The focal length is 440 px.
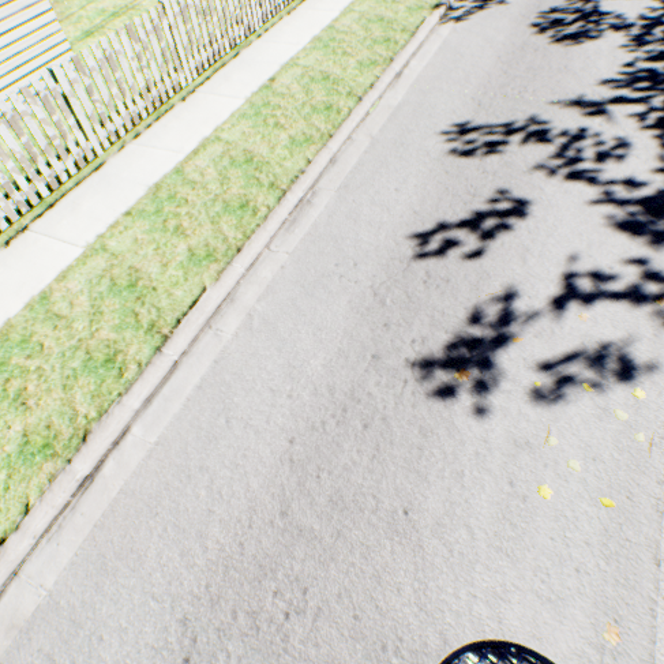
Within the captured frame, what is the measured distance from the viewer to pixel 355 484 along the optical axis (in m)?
3.54

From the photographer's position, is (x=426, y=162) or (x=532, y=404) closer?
(x=532, y=404)

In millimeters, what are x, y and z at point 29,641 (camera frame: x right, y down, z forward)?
(-2211, 2261, 2967)

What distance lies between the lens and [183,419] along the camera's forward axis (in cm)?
404

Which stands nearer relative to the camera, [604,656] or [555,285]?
[604,656]

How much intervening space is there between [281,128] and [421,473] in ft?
18.9

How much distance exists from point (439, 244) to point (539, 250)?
3.61 ft

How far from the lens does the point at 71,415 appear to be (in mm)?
4011

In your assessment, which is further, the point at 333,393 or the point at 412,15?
the point at 412,15

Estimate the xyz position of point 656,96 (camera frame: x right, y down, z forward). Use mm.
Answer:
(4868, -3518, 6986)

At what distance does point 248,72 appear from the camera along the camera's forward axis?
27.6 feet

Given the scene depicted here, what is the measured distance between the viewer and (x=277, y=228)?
5.65 m

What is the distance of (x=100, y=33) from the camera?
1065cm

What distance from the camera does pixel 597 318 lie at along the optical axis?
14.6 feet

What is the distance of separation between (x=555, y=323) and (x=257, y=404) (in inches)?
120

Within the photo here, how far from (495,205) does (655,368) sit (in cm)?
266

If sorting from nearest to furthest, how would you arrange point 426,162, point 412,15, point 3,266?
point 3,266 → point 426,162 → point 412,15

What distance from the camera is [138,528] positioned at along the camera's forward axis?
3.43 meters

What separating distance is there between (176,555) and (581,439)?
3437 mm

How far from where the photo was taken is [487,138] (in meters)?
6.63

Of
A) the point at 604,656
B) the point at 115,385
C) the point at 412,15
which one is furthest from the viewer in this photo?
the point at 412,15

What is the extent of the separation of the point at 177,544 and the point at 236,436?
989mm

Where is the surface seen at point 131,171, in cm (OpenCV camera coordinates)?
(-301, -238, 661)
